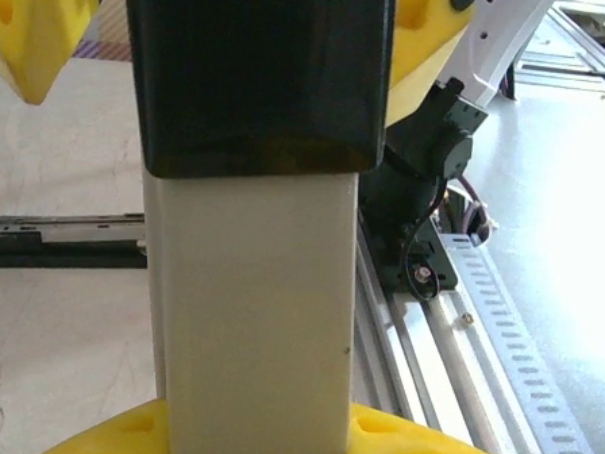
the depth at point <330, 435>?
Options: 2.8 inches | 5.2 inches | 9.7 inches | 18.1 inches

2.8 inches

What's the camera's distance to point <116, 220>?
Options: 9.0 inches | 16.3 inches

16.3 inches

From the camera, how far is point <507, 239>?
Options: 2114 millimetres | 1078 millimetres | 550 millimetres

550 millimetres

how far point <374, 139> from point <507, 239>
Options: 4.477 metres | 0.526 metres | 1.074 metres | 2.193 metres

0.526 metres

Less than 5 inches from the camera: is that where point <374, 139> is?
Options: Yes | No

Yes

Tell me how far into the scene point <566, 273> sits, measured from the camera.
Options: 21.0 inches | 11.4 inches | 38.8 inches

21.0 inches

